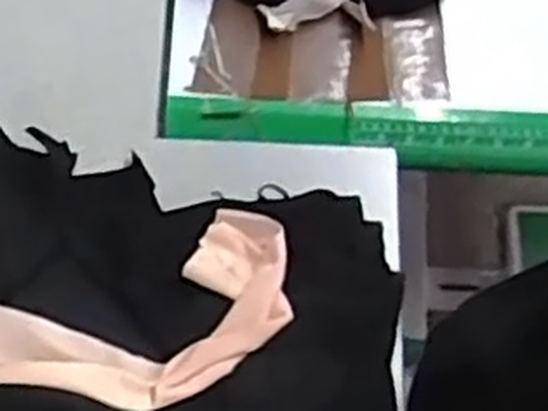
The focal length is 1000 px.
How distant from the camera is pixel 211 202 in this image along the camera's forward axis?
76.6 centimetres

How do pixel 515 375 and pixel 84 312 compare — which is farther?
pixel 84 312

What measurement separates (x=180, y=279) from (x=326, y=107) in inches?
9.82

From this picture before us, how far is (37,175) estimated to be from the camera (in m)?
0.77

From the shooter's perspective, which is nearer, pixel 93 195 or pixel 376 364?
pixel 376 364

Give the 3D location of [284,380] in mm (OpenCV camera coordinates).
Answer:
(6, 108, 619)

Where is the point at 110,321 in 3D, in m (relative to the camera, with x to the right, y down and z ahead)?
(-0.109, 0.077, 0.661)

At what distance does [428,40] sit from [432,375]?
39.5cm

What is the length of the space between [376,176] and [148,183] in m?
0.18

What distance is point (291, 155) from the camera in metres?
0.82

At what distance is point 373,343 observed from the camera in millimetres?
632

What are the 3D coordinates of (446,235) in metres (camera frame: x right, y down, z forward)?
(0.284, 0.050, 1.666)

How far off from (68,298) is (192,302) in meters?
0.08

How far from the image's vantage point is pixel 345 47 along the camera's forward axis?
86.7 cm

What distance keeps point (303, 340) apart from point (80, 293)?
154mm

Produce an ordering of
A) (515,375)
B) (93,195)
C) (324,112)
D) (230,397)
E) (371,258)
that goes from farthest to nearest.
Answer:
1. (324,112)
2. (93,195)
3. (371,258)
4. (230,397)
5. (515,375)

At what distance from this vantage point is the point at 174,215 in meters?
0.76

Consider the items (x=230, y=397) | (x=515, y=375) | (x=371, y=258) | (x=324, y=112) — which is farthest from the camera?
(x=324, y=112)

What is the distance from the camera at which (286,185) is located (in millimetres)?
798

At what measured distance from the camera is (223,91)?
0.86 m

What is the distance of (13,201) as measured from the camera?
737 mm

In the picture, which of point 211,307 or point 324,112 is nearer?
point 211,307

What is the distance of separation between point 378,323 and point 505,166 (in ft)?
0.94
